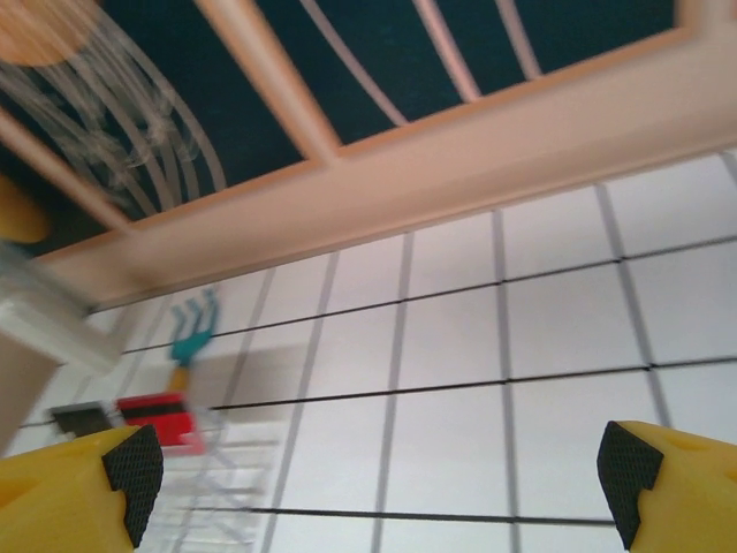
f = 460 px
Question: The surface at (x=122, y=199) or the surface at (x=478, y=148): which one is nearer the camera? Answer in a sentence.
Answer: The surface at (x=478, y=148) sits closer.

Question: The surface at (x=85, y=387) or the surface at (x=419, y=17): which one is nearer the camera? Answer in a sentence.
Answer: The surface at (x=419, y=17) sits closer.

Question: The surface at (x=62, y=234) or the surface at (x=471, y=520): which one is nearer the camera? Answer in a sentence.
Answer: The surface at (x=471, y=520) sits closer.

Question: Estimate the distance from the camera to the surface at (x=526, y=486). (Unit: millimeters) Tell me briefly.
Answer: Roughly 306 mm.

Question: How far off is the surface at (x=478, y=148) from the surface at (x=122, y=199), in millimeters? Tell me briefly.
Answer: Approximately 464 mm.

